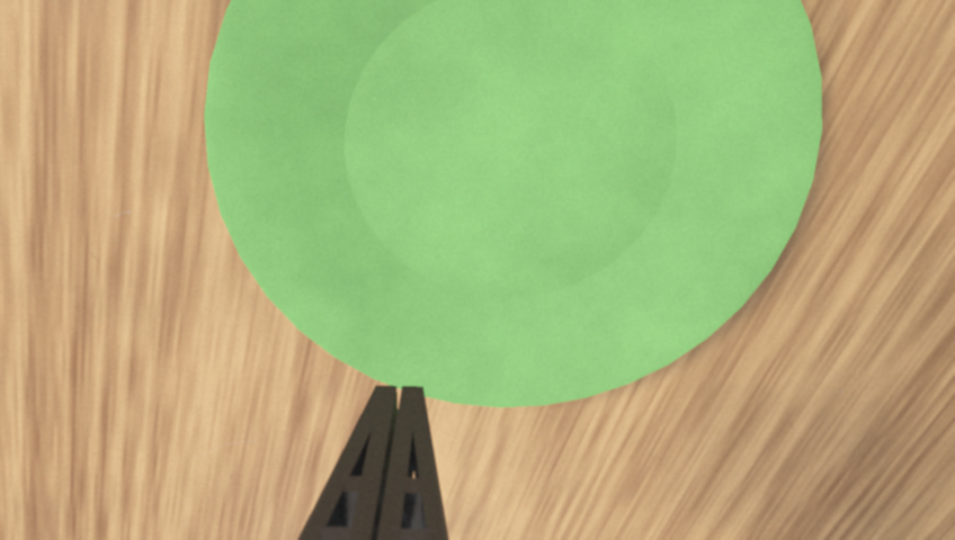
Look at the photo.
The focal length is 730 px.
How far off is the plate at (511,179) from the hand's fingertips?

210 mm.

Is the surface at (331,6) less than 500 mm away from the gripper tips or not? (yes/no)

Yes.

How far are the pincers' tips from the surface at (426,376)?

236 mm.

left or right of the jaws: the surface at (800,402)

Right.

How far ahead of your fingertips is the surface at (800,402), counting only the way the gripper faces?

203 mm.

